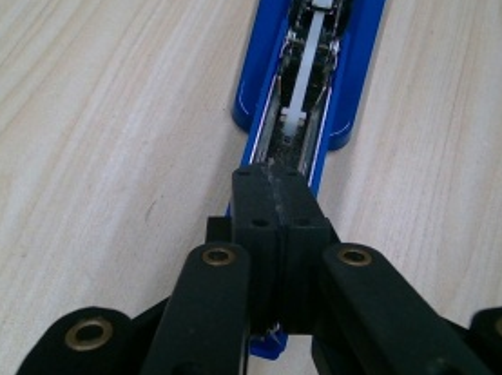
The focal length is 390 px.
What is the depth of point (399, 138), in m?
0.16
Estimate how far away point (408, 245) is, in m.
0.15
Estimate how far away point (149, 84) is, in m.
0.17
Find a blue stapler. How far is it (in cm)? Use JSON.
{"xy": [318, 15], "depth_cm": 14.5}
